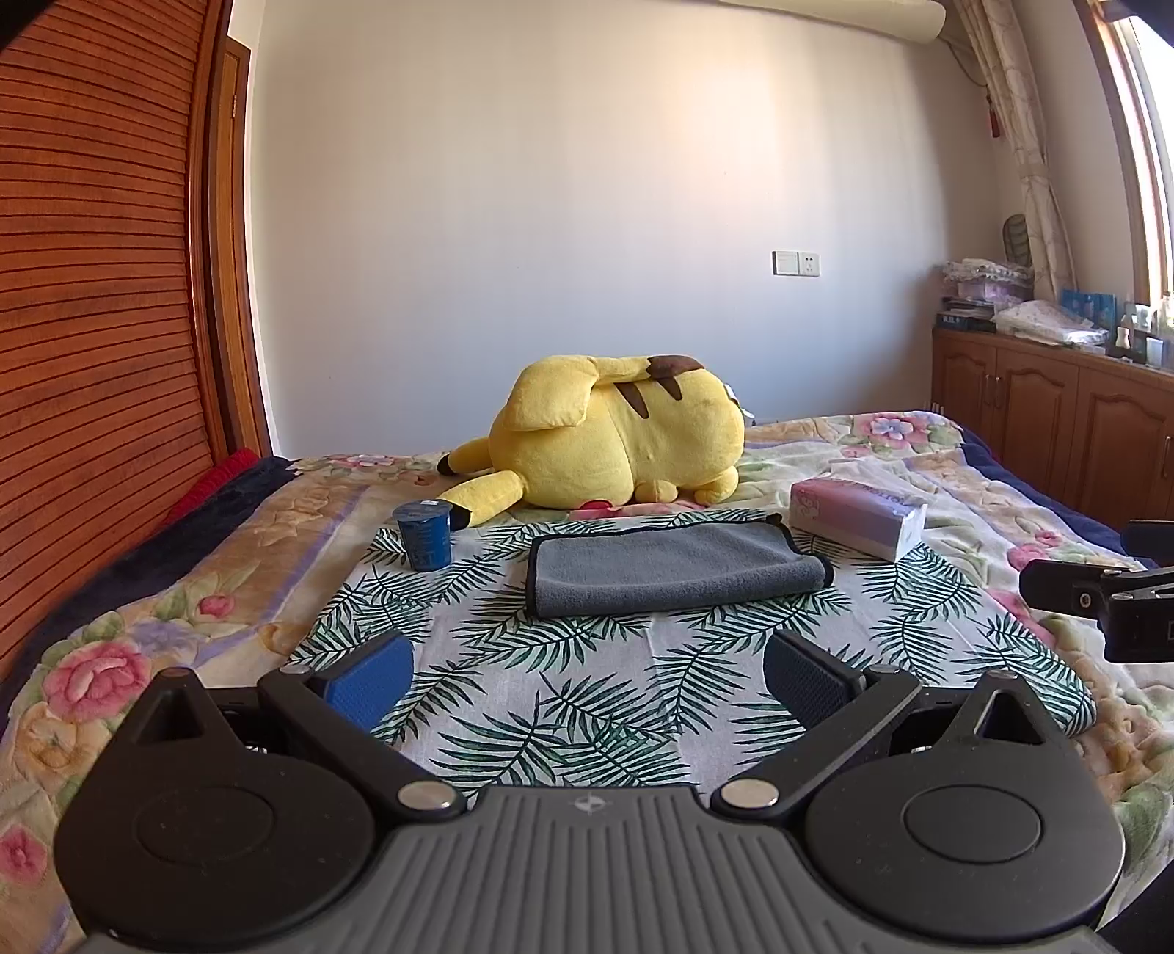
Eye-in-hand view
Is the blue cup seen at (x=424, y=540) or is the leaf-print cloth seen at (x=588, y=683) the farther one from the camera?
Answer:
blue cup
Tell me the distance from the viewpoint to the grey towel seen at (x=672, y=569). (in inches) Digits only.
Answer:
21.4
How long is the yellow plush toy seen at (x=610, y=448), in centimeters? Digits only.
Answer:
37.9
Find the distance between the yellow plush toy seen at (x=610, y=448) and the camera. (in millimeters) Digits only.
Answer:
770
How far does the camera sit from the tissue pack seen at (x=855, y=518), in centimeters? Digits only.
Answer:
56.6
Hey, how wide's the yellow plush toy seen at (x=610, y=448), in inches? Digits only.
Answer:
8.6
